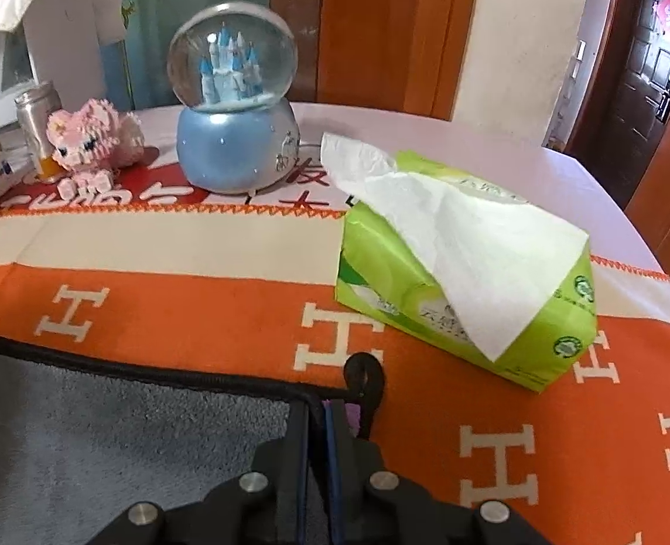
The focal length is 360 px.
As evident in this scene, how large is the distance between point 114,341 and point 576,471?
273 millimetres

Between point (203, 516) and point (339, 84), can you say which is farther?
point (339, 84)

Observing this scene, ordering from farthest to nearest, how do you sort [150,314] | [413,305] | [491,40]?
[491,40]
[150,314]
[413,305]

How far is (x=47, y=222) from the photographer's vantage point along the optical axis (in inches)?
9.86

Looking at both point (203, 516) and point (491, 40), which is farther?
point (491, 40)

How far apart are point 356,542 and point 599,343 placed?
23.9 centimetres

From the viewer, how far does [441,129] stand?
43.7cm

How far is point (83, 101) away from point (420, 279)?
50.7 cm

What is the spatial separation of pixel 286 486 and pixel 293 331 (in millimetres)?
123

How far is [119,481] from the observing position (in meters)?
0.12

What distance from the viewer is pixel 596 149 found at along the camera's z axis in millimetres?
2261

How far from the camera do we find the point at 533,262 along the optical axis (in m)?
0.15

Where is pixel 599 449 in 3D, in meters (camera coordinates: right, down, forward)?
(0.159, 0.096, 0.149)

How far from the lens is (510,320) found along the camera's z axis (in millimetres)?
130

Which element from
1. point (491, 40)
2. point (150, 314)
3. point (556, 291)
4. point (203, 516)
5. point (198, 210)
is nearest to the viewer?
point (203, 516)

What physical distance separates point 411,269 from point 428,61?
0.39 meters

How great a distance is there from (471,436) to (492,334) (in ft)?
0.22

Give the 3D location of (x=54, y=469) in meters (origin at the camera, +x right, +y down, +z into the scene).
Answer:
(-0.134, 0.089, 0.111)

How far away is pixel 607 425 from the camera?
0.16 m

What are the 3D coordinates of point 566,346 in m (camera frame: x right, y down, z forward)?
(0.109, 0.030, 0.139)

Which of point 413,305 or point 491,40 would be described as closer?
point 413,305

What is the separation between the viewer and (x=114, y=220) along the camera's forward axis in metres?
0.25

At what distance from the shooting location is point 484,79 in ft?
1.37
